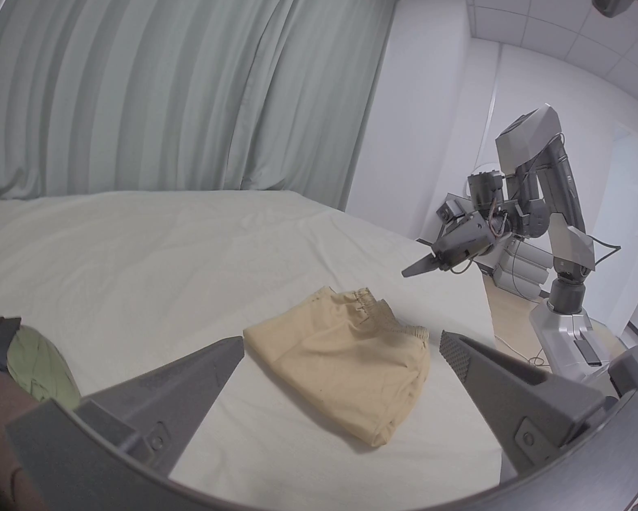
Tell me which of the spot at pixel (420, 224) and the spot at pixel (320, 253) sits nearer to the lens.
the spot at pixel (320, 253)
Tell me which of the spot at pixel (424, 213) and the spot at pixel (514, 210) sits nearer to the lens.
the spot at pixel (514, 210)
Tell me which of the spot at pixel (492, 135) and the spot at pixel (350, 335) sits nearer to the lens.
the spot at pixel (350, 335)
